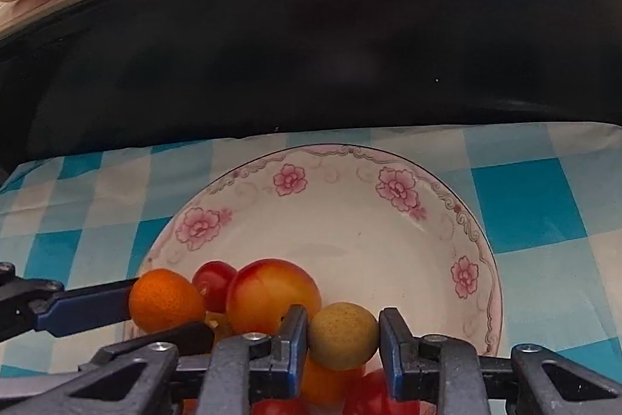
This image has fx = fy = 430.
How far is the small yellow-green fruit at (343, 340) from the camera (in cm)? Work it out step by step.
Real size ≈ 2.1 cm
Edge pixels: (343, 302), (343, 370)
Apparent size = 370 - 302 = 68 px
Depth = focal length · real size / apparent size = 430 · 2.1 / 68 = 13.3 cm
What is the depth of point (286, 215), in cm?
24.1
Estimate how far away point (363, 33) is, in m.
0.210
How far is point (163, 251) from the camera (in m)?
0.223
